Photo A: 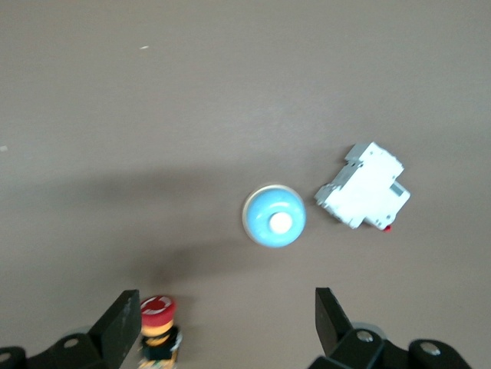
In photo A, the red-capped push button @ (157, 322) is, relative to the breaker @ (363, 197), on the left.
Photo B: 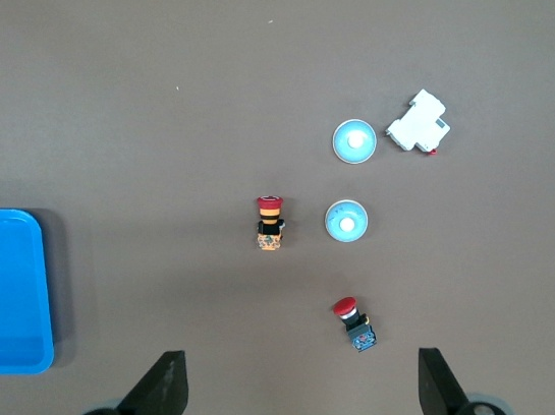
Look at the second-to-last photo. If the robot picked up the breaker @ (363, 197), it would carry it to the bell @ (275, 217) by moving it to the left in the frame.
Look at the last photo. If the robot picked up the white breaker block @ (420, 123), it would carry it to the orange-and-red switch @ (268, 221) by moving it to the left in the frame.
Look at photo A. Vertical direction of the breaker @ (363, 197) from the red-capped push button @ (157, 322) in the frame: up
